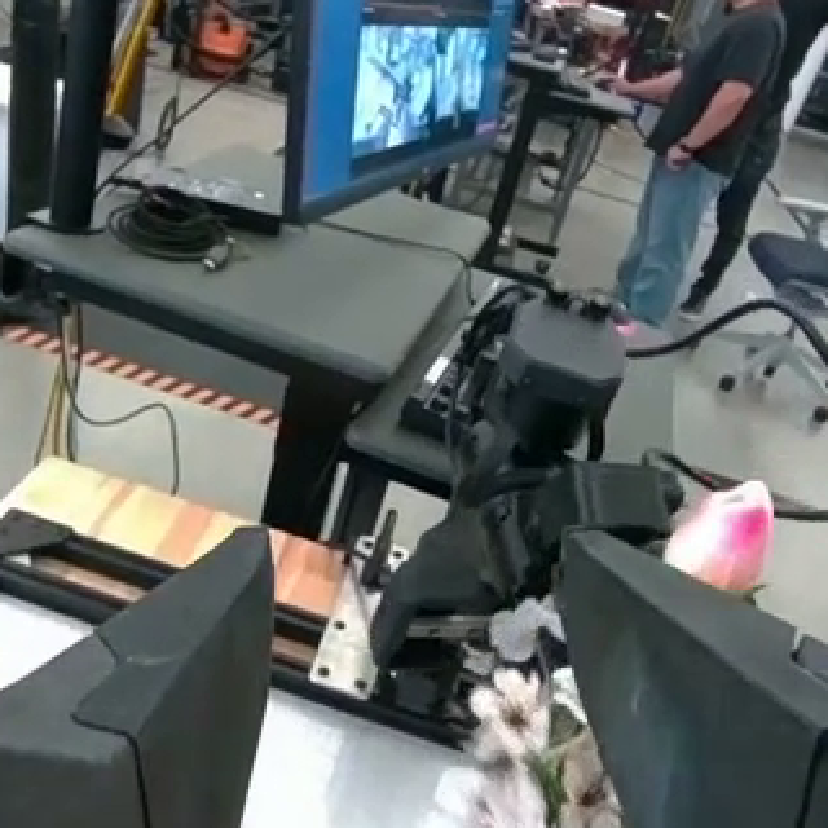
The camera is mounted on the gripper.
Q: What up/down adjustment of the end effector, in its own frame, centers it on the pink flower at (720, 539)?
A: Down: 8.6 centimeters.
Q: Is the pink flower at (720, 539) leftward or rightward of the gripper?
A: Right.
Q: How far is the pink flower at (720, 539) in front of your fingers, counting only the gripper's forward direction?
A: 16.7 centimeters.
